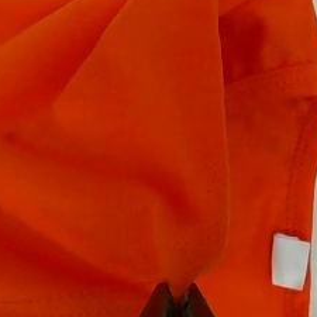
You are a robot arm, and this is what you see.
the small white label seen at (291, 258) breadth:
19 mm
depth at the small white label seen at (291, 258):
268 mm
